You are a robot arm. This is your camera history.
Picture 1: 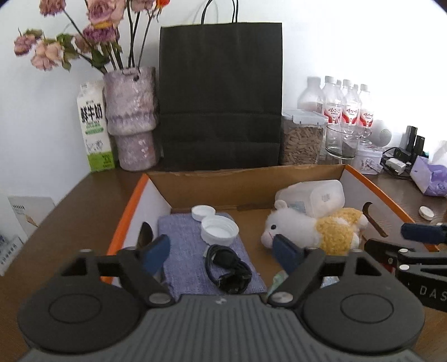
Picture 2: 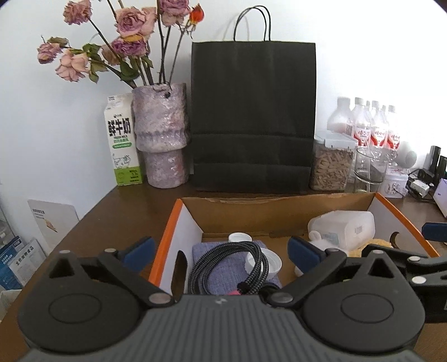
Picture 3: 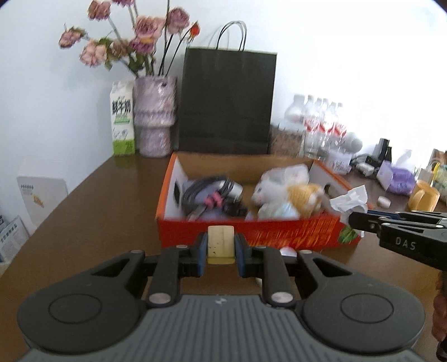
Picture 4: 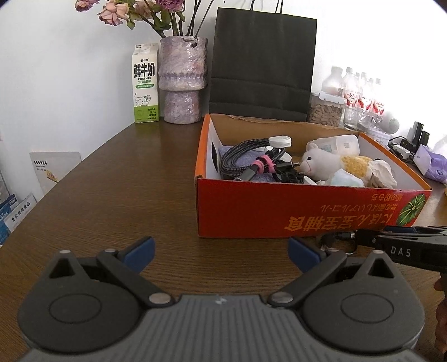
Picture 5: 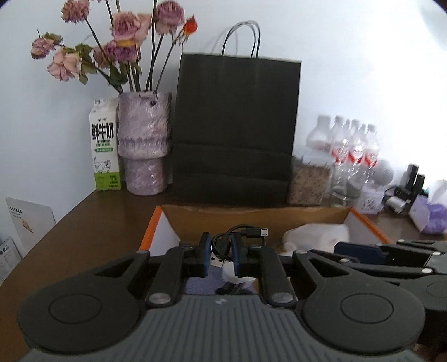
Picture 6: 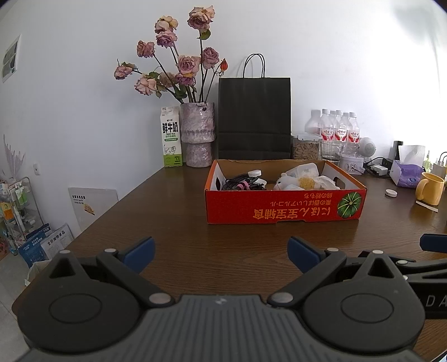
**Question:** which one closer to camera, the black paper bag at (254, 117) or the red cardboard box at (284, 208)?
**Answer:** the red cardboard box

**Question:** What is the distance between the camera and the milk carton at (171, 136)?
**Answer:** about 76 centimeters

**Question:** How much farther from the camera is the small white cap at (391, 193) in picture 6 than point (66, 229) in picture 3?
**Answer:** 18 centimeters

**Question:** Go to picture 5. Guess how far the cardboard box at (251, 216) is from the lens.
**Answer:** about 31 centimeters

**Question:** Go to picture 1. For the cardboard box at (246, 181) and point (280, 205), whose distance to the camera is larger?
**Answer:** the cardboard box at (246, 181)

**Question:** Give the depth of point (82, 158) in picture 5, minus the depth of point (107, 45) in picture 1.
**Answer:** 26 centimeters

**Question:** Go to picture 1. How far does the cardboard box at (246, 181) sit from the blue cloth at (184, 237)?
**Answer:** about 13 centimeters

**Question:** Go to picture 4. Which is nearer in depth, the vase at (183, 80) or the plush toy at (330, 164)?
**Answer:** the plush toy

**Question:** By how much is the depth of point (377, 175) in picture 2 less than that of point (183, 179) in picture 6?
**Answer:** 25 centimeters

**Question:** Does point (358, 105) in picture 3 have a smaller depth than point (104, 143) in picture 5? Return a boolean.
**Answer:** false

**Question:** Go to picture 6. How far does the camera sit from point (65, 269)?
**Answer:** about 7 centimeters

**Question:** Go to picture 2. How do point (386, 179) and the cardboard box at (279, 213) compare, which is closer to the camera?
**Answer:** the cardboard box at (279, 213)

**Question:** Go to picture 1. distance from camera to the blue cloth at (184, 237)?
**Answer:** about 22 centimeters

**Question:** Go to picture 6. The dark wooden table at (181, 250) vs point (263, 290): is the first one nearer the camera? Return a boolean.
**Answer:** false

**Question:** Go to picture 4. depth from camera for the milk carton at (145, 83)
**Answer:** about 50 centimeters

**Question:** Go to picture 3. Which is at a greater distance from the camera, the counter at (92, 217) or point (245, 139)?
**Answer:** point (245, 139)

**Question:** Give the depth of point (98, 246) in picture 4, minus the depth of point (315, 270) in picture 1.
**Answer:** 12 centimeters

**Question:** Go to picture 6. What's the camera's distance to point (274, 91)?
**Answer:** about 64 centimeters

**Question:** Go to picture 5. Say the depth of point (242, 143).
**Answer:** about 43 centimeters

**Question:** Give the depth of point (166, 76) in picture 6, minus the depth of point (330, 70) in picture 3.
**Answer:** 10 centimeters

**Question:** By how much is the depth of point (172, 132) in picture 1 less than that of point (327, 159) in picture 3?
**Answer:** 16 centimeters

